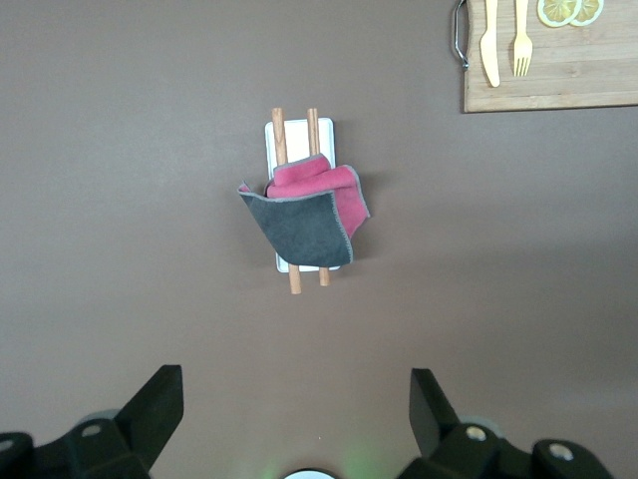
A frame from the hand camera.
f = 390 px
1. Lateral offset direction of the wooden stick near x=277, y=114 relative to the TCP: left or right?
left
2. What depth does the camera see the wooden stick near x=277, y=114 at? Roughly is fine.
0.48 metres
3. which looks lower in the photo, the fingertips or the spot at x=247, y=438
the spot at x=247, y=438
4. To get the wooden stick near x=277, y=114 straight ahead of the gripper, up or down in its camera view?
up
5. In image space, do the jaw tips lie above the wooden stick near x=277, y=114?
no
